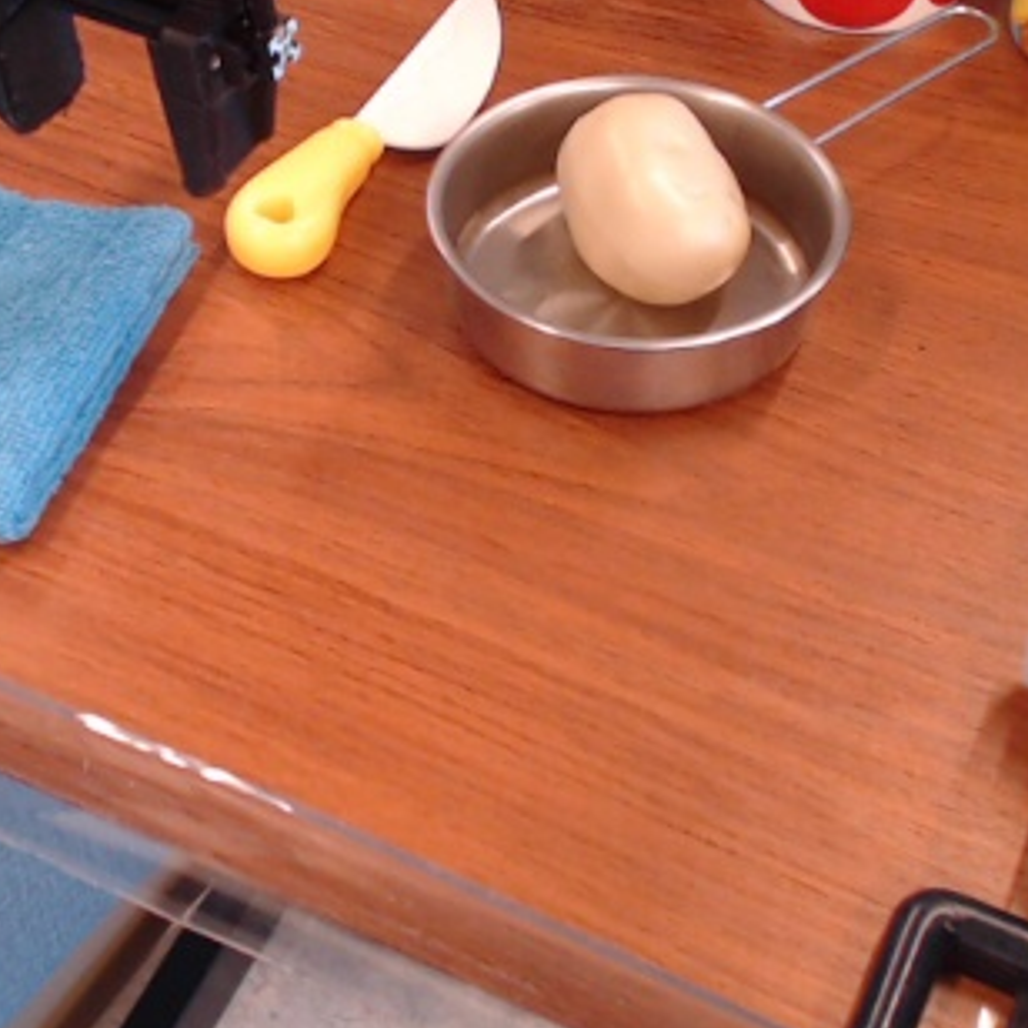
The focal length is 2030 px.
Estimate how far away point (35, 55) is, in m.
0.479
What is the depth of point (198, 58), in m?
0.422
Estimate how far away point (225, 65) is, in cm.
42.8
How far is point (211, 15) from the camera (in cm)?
42.1
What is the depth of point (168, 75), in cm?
43.0
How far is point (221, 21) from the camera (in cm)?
42.2
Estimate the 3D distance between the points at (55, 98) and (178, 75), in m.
0.072
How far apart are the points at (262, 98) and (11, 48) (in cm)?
6.2
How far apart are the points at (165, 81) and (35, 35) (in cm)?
5.9
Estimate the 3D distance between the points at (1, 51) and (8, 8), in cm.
1.0
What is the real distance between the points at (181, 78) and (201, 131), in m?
0.014
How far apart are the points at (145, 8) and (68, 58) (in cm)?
6.0
